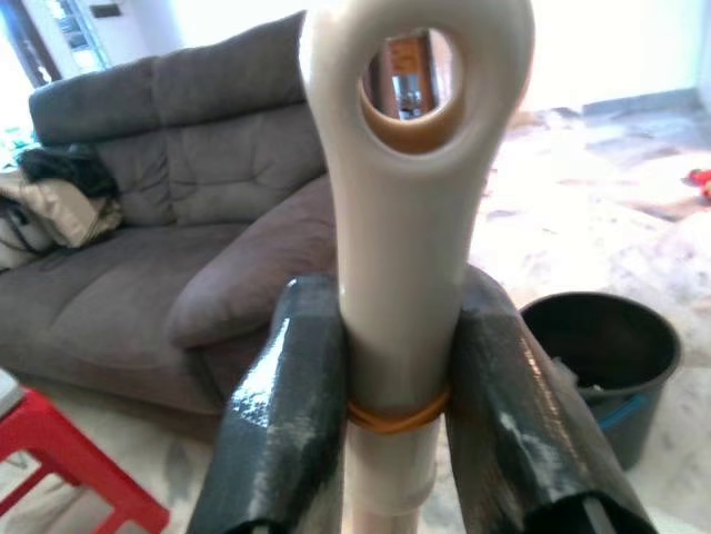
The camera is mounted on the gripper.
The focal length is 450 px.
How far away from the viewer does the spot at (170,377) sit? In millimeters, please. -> 946
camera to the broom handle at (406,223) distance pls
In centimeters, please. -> 6.1
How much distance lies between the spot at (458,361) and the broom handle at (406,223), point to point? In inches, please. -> 1.0
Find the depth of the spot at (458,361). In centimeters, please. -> 7.1
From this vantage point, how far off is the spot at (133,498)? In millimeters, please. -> 991
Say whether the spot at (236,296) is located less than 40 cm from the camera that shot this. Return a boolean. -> false
